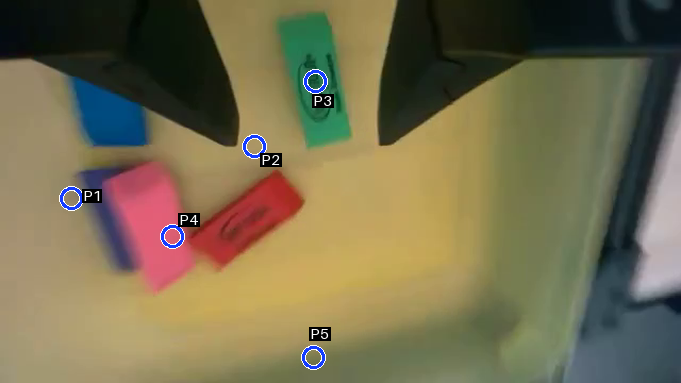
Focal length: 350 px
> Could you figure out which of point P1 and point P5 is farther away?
Point P5, it's more distant.
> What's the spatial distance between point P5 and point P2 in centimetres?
Somewhere around 11.4 cm.
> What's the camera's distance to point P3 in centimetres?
Maybe 13.4 cm.
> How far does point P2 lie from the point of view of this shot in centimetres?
The depth is 14.4 cm.
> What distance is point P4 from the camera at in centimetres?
14.3 cm or so.
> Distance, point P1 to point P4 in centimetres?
It's about 4.2 cm.
